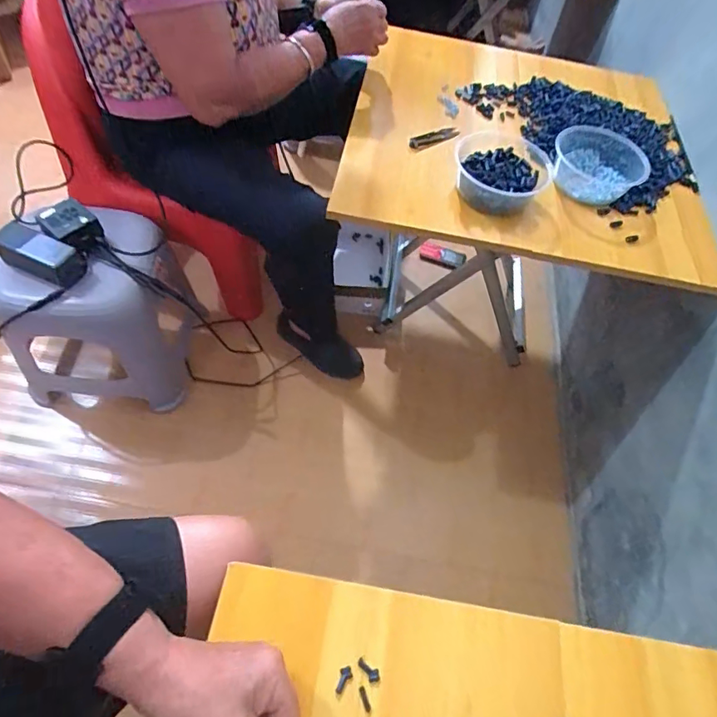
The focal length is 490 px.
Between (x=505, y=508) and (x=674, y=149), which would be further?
(x=505, y=508)

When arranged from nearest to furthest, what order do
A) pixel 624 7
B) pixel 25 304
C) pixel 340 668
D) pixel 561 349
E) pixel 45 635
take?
pixel 45 635, pixel 340 668, pixel 25 304, pixel 561 349, pixel 624 7

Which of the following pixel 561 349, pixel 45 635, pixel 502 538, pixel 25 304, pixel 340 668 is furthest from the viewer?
pixel 561 349

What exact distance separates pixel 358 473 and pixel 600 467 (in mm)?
487

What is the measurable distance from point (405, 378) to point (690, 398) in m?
0.587

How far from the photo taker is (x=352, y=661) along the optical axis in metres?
0.402

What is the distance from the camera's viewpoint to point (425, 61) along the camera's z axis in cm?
92.3

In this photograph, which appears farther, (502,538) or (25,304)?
(502,538)

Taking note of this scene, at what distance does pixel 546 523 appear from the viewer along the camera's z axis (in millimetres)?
1014

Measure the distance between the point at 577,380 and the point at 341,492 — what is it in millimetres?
611

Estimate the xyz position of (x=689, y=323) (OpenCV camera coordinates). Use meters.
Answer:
(0.540, -0.058, 0.798)

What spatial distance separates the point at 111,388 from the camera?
101.2 cm

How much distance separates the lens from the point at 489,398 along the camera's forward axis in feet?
3.906

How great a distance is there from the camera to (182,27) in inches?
29.36

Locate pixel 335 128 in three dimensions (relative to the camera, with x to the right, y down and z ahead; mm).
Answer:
(-52, -519, 1102)

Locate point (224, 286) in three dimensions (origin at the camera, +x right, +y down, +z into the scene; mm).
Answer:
(-313, -168, 1139)

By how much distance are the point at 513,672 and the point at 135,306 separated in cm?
81.1

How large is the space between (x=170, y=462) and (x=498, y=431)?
73.6cm

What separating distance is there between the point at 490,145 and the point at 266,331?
0.639 meters

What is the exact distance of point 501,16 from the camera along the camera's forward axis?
1890 mm

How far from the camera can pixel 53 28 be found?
89.3 centimetres

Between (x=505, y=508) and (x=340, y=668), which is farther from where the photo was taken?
(x=505, y=508)

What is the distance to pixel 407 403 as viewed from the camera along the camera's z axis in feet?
3.839
